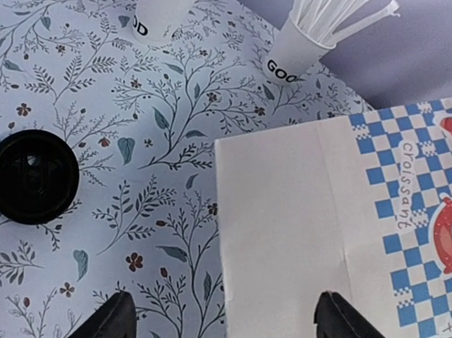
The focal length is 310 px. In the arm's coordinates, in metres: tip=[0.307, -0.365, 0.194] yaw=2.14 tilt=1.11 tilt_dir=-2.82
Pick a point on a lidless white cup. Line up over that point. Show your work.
Lidless white cup: pixel (156, 20)
Going straight down, the gripper lands at: (130, 323)
Error right in the image ≈ -0.035 m (as if seen from straight overhead; perspective puts the point's pixel right of the landing spot)
Error up in the image ≈ 0.349 m
Image right, in the arm's axes = (cos(yaw), sin(yaw)) = (cos(2.14), sin(2.14)) = (-0.539, 0.842)
Image up, in the arm's axes = (-sin(yaw), cos(yaw)) = (-0.842, -0.539)
Move = error right · image right + error up · image up = -0.035 · (-0.539, 0.842) + 0.349 · (-0.842, -0.539) = (-0.275, -0.218) m
Goal = tip + move = (0.307, -0.365) + (-0.275, -0.218) = (0.032, -0.583) m
Distance to move = √((-0.275)² + (-0.218)²) = 0.351 m
Lined up before moving (within 0.02 m)? 0.351 ≥ 0.02, so no
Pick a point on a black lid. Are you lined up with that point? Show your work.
Black lid: pixel (32, 177)
Going straight down, the gripper lands at: (130, 323)
Error right in the image ≈ -0.113 m
Error up in the image ≈ 0.114 m
Image right, in the arm's axes = (cos(yaw), sin(yaw)) = (cos(2.14), sin(2.14)) = (-0.539, 0.842)
Image up, in the arm's axes = (-sin(yaw), cos(yaw)) = (-0.842, -0.539)
Move = error right · image right + error up · image up = -0.113 · (-0.539, 0.842) + 0.114 · (-0.842, -0.539) = (-0.035, -0.157) m
Goal = tip + move = (0.307, -0.365) + (-0.035, -0.157) = (0.272, -0.522) m
Distance to move = √((-0.035)² + (-0.157)²) = 0.161 m
Lined up (within 0.02 m)? 0.161 ≥ 0.02, so no
